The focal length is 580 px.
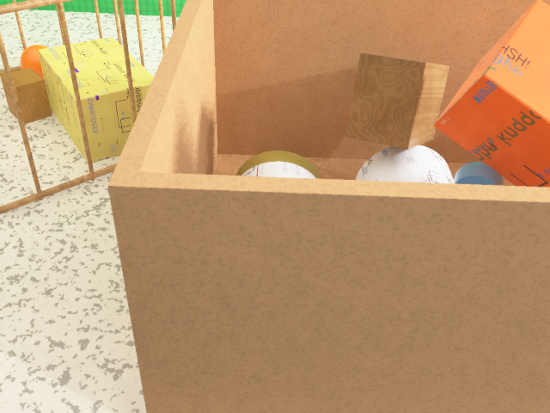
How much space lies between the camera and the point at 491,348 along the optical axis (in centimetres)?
27.7

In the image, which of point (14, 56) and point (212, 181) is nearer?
point (212, 181)

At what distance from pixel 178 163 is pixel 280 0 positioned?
0.682ft

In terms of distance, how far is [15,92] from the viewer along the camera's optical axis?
43.3 centimetres

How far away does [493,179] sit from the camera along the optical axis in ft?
1.199

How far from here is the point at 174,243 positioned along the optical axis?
0.240 metres

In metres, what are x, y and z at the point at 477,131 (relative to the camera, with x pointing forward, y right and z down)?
(0.351, 0.122, -0.045)

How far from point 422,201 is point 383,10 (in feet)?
0.958

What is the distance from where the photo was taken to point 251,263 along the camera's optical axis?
0.246 metres

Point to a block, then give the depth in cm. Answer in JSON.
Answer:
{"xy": [396, 101], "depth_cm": 40.0}

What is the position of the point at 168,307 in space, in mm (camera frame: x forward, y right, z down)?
(263, -48, 46)

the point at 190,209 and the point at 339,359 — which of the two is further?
the point at 339,359

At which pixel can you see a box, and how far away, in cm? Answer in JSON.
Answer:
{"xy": [95, 93], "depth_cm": 51.0}

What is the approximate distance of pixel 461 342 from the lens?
0.900 feet

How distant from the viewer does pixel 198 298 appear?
259 mm

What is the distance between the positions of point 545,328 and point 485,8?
0.974 feet

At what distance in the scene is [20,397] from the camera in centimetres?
34.1

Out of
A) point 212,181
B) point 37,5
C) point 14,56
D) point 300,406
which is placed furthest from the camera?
point 14,56

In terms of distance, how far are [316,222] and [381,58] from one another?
0.207 metres
